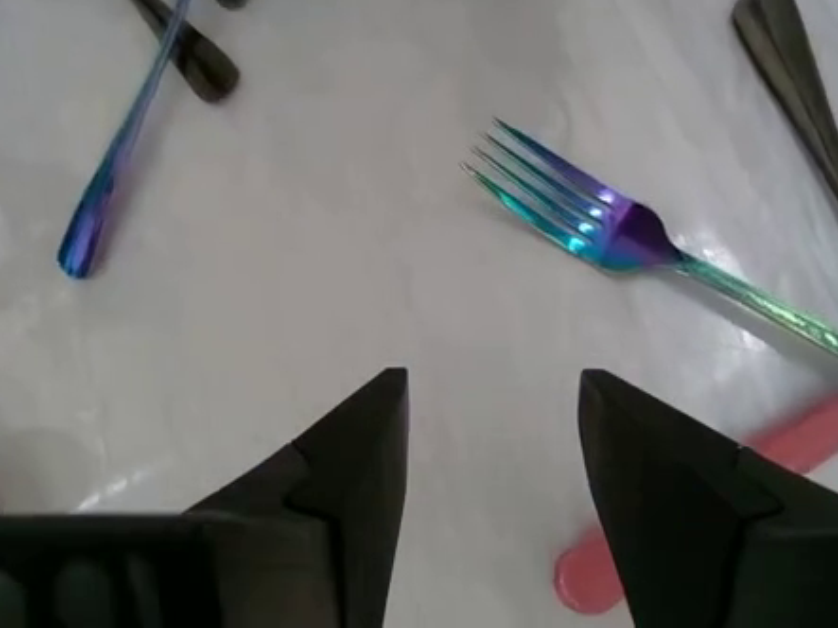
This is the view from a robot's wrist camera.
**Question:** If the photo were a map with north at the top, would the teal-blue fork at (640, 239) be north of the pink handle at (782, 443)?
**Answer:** yes

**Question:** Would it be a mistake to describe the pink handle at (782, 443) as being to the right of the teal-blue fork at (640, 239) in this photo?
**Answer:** no

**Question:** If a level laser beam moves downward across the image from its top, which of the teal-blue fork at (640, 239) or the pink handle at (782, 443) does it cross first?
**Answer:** the teal-blue fork

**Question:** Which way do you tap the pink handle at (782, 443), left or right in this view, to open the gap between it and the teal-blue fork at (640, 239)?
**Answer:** right

